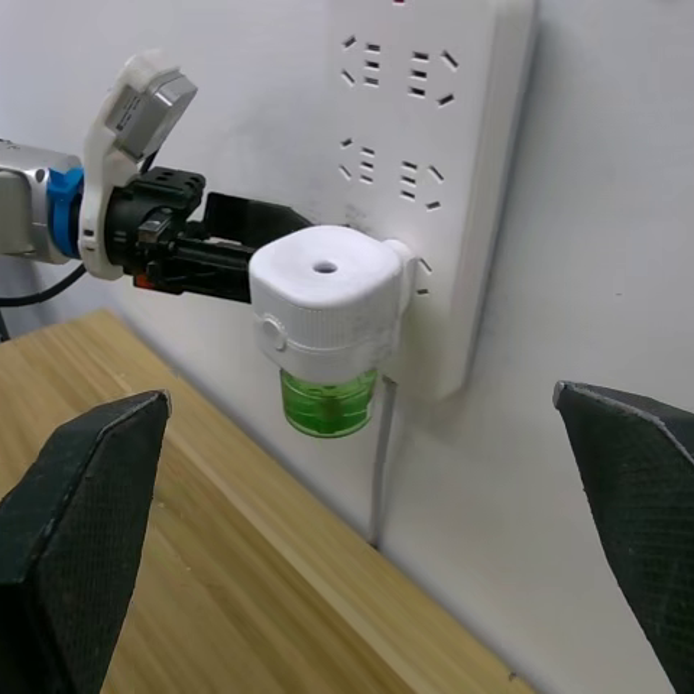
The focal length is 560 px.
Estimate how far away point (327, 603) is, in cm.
37.9
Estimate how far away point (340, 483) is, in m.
0.454
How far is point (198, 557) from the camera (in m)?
0.410
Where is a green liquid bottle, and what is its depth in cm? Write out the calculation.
Pixel: (318, 411)
Opposite edges: (284, 404), (370, 404)
Size in the image = 370 - 284 = 86 px
True size ≈ 3.6 cm
Depth = focal length × true size / size in the image = 560 × 3.6 / 86 = 23.4 cm
